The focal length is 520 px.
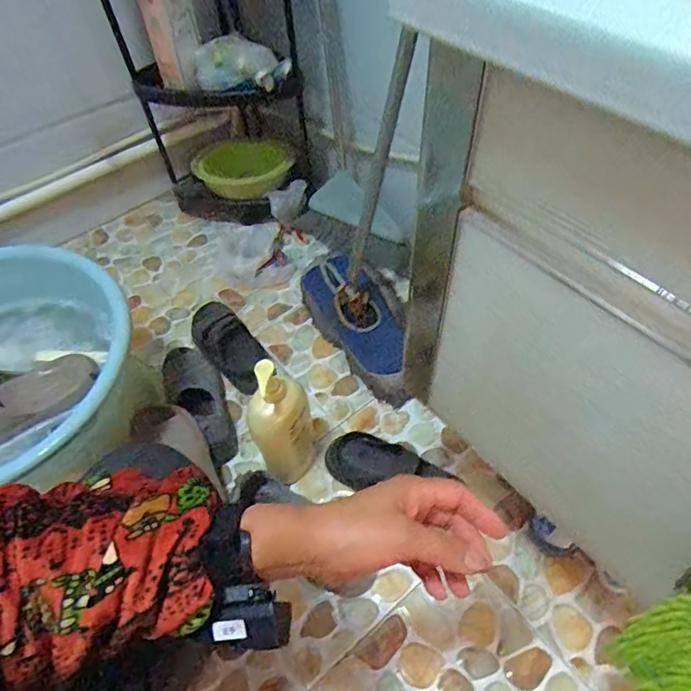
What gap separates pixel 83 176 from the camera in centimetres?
125.5

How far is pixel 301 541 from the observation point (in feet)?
1.150

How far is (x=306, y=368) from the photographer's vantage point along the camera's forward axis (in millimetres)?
1090

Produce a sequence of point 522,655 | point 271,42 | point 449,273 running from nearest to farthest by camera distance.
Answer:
1. point 449,273
2. point 522,655
3. point 271,42

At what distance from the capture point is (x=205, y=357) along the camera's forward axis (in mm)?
1083

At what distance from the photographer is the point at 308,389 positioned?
104.9cm

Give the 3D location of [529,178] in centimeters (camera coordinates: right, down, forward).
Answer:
(14.4, -13.0, 40.7)

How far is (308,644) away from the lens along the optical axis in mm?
774

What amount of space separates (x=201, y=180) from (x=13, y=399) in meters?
0.712

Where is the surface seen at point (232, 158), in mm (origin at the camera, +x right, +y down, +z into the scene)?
(-305, -502, 1400)

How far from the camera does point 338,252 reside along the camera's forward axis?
122.8cm

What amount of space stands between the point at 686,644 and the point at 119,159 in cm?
138.4

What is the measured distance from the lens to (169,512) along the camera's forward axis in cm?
35.9

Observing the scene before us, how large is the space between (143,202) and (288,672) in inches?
46.14

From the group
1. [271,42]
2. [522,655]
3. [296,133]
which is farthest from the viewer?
[296,133]

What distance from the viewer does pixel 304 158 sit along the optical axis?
4.164 feet

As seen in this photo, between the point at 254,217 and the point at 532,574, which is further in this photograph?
the point at 254,217

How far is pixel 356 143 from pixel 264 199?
274 millimetres

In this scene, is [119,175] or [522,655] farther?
[119,175]

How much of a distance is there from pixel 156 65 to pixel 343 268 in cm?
55.0

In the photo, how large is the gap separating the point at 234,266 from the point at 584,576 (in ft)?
3.063

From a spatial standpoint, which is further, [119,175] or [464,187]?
[119,175]

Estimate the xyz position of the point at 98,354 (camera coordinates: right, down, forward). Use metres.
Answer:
(-0.407, 0.015, 0.858)
